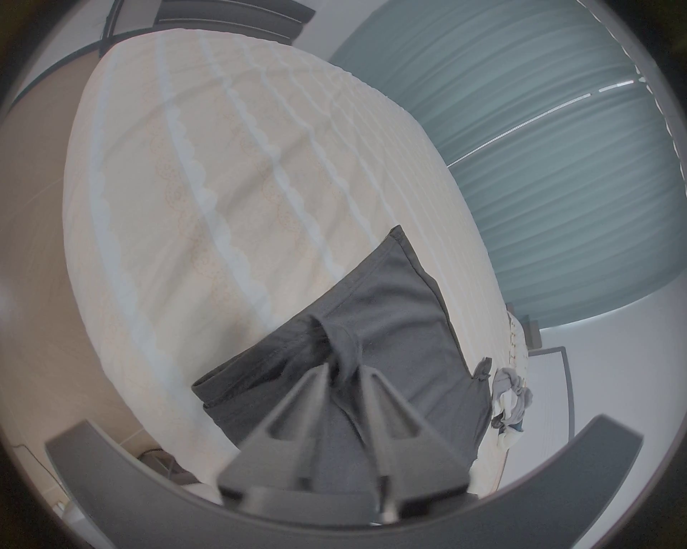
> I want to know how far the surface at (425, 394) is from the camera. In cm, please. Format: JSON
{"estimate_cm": 20.7}
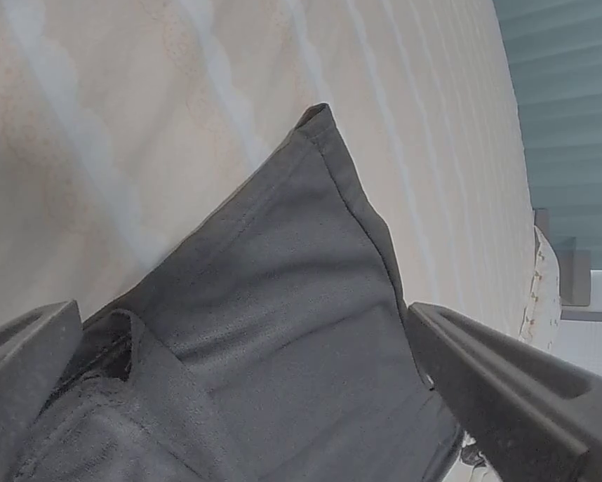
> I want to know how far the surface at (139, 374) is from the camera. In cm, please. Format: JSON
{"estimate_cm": 14.6}
